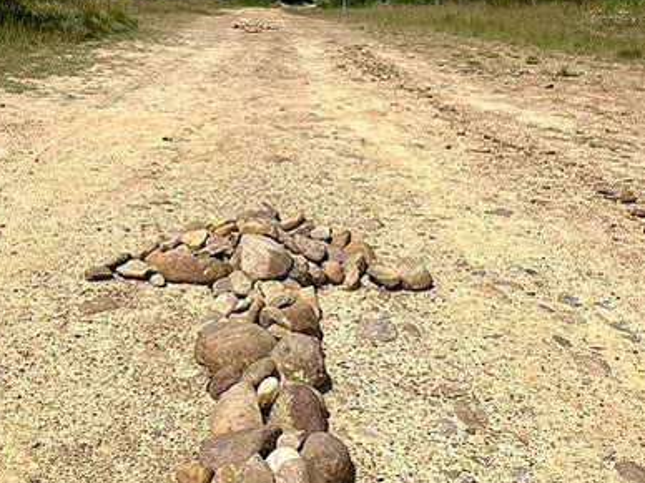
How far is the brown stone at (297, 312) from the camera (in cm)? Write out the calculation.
Endpoints: (266, 309), (320, 309)
True span: about 20.5 cm
Span in the image = 320 - 266 = 54 px
Focal length: about 700 px
Depth = focal length * true span / span in the image = 700 * 20.5 / 54 = 265.7 cm
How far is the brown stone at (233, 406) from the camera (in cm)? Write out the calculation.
Endpoints: (209, 421), (261, 409)
True span: about 16.0 cm
Span in the image = sqrt((261 - 209)^2 + (421 - 409)^2) = 53 px
Depth = focal length * true span / span in the image = 700 * 16.0 / 53 = 211.3 cm
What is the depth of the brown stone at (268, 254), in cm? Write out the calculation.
Endpoints: (238, 258), (292, 258)
True span: about 23.5 cm
Span in the image = 292 - 238 = 54 px
Depth = focal length * true span / span in the image = 700 * 23.5 / 54 = 304.6 cm
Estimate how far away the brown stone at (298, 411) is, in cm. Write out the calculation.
Endpoints: (268, 415), (328, 415)
True span: about 18.2 cm
Span in the image = 328 - 268 = 60 px
Depth = focal length * true span / span in the image = 700 * 18.2 / 60 = 212.3 cm
